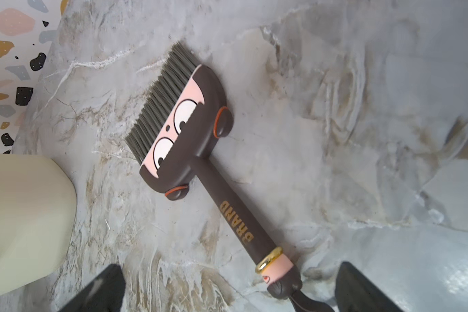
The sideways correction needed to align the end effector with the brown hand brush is 46 millimeters left.
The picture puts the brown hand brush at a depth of 256 millimeters.
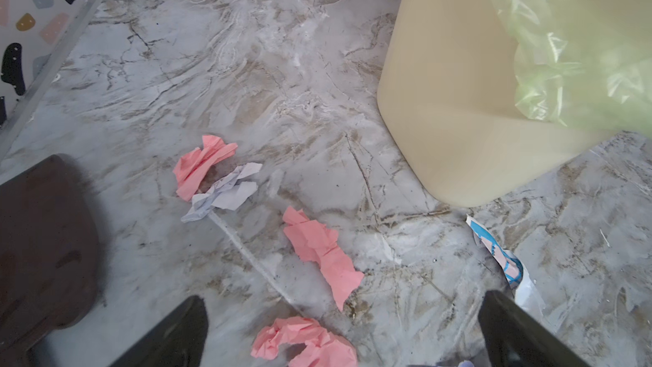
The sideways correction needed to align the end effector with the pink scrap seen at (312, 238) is 24 millimeters left.
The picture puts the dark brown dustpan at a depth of 234 millimeters.
